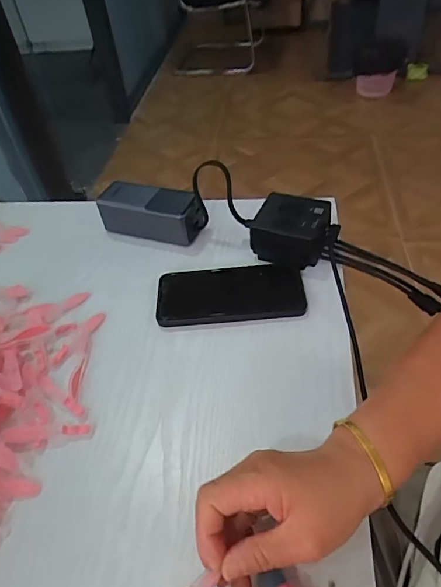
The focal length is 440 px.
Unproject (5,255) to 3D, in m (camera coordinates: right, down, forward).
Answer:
(-0.280, -0.049, 0.577)

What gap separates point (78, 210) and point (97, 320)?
0.233 metres

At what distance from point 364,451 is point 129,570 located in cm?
18.3

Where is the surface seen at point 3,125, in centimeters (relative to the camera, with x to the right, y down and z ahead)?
(-69.1, -53.5, 141.2)

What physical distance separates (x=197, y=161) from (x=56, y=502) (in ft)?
8.244

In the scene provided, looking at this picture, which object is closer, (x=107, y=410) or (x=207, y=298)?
(x=107, y=410)

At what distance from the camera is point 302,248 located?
1.695 ft

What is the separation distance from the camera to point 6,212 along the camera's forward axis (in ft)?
2.185

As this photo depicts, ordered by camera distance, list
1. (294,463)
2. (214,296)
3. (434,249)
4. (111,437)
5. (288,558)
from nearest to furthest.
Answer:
(288,558) < (294,463) < (111,437) < (214,296) < (434,249)

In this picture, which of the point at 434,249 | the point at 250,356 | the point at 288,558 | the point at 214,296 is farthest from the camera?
the point at 434,249

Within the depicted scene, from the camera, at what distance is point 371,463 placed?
0.295 meters

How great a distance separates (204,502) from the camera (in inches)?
10.54

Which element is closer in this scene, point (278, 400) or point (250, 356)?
point (278, 400)

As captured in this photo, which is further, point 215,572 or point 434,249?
point 434,249

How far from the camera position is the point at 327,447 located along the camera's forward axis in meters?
0.314

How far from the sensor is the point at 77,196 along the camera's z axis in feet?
6.546

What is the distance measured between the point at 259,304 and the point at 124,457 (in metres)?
0.201

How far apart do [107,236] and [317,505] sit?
43.9 cm

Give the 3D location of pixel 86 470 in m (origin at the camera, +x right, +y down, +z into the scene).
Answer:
(-0.111, 0.146, 0.367)

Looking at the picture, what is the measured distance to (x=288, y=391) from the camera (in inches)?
15.74

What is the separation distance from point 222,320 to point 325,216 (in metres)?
0.175

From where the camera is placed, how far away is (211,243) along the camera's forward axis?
0.562 m

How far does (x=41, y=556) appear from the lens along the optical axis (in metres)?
0.320
